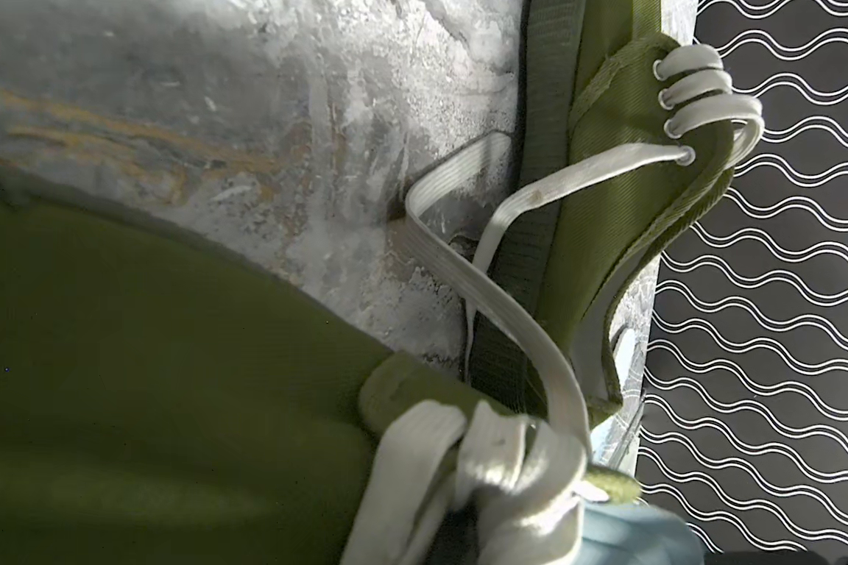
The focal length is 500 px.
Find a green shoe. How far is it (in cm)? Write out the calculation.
Position in the image: (630, 101)
Edges: (526, 115), (740, 160)
Size in pixels = √((740 − 526)² + (160 − 115)²) = 219 px
Actual size ≈ 9.2 cm
Depth = focal length × actual size / size in pixels = 500 × 9.2 / 219 = 21.0 cm
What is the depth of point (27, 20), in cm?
8.4
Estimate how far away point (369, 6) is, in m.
0.15
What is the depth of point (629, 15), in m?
0.21
